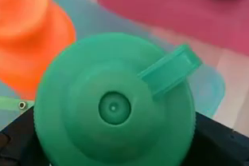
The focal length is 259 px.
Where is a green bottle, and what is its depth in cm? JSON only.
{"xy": [114, 115], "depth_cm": 7.0}
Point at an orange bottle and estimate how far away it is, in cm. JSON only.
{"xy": [17, 24], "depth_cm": 16.2}
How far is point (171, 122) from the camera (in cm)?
7.1
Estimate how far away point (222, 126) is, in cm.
7.7
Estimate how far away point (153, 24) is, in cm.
33.0
